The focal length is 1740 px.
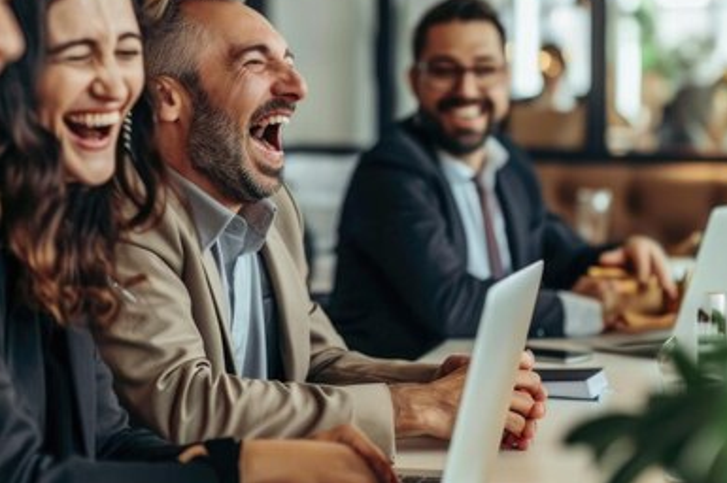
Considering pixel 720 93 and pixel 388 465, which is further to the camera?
pixel 720 93

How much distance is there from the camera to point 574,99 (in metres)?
7.38

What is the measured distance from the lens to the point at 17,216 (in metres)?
1.87

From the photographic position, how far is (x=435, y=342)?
353 centimetres

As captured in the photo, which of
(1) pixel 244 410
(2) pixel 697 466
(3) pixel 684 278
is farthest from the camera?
(3) pixel 684 278

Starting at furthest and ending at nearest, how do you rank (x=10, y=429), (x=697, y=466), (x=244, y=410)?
(x=244, y=410) > (x=10, y=429) > (x=697, y=466)

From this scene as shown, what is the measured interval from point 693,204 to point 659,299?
3.08 meters

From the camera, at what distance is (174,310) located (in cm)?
229

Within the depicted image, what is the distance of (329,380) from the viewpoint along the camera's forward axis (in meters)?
2.71

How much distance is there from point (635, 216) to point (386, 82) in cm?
111

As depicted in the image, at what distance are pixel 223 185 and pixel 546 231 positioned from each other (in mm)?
1859

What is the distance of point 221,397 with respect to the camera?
7.32 ft

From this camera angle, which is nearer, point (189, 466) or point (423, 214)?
point (189, 466)

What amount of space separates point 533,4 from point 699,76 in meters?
1.25

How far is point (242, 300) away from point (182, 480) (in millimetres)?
855

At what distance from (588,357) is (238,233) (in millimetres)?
822

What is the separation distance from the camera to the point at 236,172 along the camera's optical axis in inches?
99.4

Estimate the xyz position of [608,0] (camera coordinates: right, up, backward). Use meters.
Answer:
(0.98, 0.96, -7.01)

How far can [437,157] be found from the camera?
155 inches

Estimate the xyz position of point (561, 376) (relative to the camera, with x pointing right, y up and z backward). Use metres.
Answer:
(0.31, -0.21, -2.74)

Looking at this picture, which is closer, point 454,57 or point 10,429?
point 10,429

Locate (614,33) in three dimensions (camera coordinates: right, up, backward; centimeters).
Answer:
(101, 84, -710)

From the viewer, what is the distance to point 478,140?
3.97m
